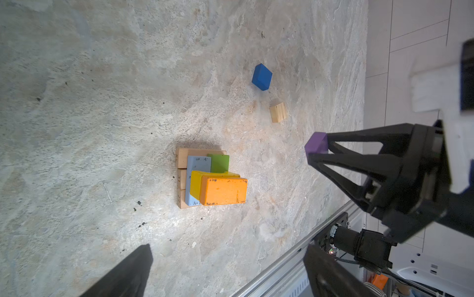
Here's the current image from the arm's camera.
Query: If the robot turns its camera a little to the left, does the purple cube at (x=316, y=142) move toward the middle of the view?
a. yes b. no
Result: b
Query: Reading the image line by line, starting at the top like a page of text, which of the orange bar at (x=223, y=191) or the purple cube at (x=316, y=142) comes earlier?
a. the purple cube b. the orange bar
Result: a
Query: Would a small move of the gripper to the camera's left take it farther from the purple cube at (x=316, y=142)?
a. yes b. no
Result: a
